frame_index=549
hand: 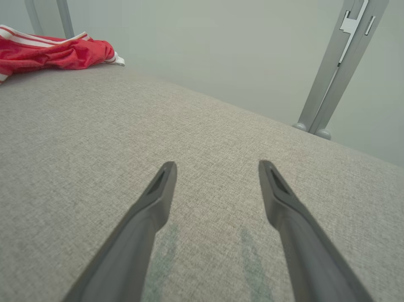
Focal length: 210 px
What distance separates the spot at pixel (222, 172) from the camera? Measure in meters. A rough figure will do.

roughly 0.17 m

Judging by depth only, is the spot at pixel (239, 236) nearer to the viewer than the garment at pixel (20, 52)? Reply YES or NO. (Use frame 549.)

YES

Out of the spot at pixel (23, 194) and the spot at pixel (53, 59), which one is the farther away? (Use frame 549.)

the spot at pixel (53, 59)

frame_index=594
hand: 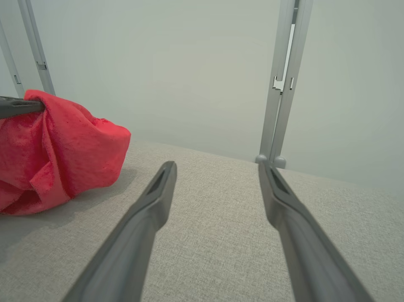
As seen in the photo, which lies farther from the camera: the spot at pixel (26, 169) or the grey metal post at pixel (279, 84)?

the grey metal post at pixel (279, 84)

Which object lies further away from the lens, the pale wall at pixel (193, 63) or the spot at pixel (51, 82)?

the spot at pixel (51, 82)

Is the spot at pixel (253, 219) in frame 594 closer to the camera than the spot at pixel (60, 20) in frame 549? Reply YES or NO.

YES

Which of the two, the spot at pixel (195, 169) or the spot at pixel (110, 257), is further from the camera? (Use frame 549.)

the spot at pixel (195, 169)

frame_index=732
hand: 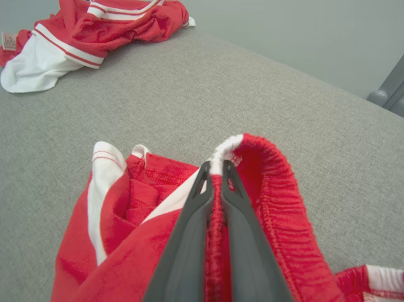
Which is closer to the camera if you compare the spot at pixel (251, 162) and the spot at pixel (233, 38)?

the spot at pixel (251, 162)

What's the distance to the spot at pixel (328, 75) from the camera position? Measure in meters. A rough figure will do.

roughly 0.51 m

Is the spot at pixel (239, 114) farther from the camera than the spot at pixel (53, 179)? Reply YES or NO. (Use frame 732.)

YES

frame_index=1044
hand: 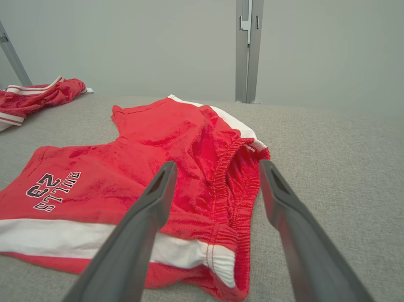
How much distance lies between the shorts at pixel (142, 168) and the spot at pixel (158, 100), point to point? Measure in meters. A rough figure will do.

roughly 0.25 m

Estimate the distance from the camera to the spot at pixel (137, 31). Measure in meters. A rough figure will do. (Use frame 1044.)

roughly 0.68 m

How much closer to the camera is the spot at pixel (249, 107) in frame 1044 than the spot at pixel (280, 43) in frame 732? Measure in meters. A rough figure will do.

0.14 m

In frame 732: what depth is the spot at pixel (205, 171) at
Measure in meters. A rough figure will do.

roughly 0.09 m

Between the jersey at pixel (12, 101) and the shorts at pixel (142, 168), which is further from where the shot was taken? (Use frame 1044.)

the jersey

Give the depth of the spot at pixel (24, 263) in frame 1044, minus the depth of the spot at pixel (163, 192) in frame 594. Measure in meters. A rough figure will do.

0.10 m

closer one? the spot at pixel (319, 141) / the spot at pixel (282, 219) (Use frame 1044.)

the spot at pixel (282, 219)

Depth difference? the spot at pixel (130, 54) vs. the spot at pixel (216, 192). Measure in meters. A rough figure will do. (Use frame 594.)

roughly 0.40 m

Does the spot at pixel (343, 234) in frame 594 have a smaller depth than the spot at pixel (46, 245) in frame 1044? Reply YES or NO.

NO

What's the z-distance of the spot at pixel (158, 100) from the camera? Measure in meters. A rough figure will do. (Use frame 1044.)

roughly 0.46 m

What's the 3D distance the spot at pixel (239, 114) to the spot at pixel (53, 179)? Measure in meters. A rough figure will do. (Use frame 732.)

roughly 0.19 m

